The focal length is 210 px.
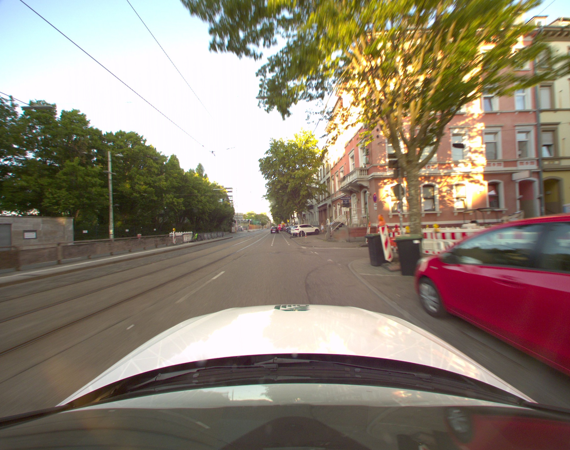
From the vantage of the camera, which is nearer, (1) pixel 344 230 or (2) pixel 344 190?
(1) pixel 344 230

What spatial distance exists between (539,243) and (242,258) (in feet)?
31.2

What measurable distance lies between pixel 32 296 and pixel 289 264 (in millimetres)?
7001

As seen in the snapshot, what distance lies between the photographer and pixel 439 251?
291cm

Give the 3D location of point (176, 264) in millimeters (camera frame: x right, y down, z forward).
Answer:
(-4839, 1755, 9210)

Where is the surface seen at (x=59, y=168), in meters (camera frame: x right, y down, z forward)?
(-24.50, -5.83, 22.78)

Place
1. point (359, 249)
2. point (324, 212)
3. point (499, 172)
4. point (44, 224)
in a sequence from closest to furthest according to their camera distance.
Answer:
point (359, 249)
point (499, 172)
point (44, 224)
point (324, 212)

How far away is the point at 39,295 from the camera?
5.29 metres

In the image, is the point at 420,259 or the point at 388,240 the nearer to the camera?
the point at 420,259

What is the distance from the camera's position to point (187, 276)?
680 centimetres

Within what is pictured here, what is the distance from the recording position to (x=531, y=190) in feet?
55.3

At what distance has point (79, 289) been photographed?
18.9ft

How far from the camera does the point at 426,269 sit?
3355mm

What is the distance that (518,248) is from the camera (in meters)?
2.04

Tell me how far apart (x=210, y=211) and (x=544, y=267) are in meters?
48.5

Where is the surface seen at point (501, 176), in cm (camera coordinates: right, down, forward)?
(1644, -359, 1650)

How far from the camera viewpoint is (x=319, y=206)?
137 feet

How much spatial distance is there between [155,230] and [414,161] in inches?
1425

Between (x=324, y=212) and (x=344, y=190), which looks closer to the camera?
(x=344, y=190)

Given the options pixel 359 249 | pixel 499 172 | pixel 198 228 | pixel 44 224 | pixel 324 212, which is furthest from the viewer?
pixel 198 228

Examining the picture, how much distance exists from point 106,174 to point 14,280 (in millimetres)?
24212

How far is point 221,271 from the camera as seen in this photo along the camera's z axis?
7355 millimetres

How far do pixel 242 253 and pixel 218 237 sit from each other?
21606 mm
